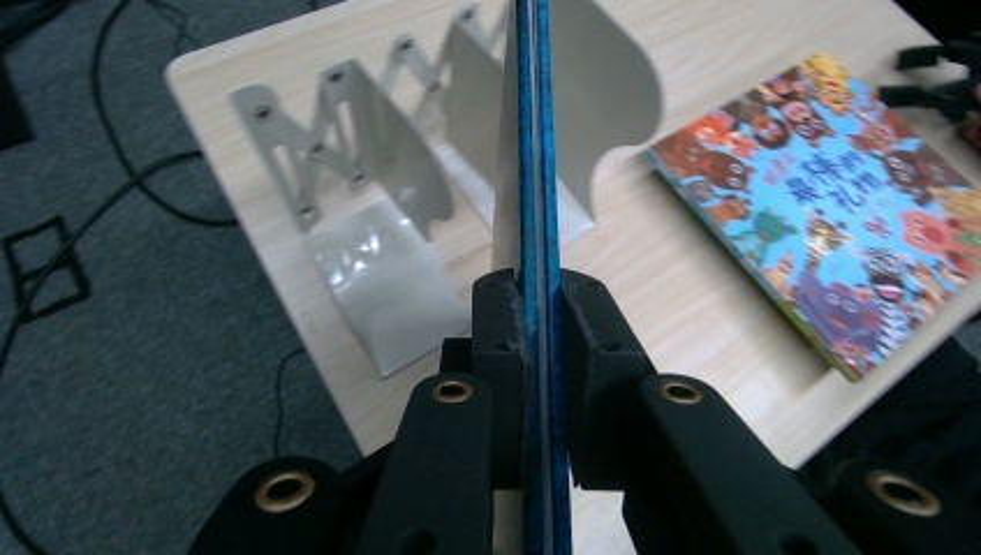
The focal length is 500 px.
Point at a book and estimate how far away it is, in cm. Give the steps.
Pixel: (836, 204)
Edges: (738, 95), (936, 311)
Span in pixels = √((936 − 738)² + (311 − 95)²) = 293 px
Actual span ≈ 26.0 cm
Depth = focal length × actual span / span in pixels = 500 × 26.0 / 293 = 44.4 cm
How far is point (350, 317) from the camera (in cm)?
40.0
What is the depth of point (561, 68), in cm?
38.3
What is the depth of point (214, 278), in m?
1.054
